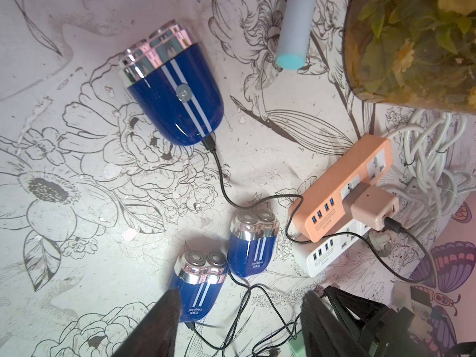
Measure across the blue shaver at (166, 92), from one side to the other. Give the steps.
Physical span ≈ 5.3 cm
Opposite edges: (143, 110), (206, 63)
Span in pixels = √((206 − 143)² + (110 − 63)²) = 79 px
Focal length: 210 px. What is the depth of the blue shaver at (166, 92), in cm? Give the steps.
Distance = focal length × physical span ÷ span in pixels = 210 × 5.3 ÷ 79 = 14.1 cm
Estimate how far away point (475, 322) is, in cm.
51.1
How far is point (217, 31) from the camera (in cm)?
17.0
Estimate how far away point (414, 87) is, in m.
0.193
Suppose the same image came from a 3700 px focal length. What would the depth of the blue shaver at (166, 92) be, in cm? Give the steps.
Distance = focal length × physical span ÷ span in pixels = 3700 × 5.3 ÷ 79 = 248.2 cm
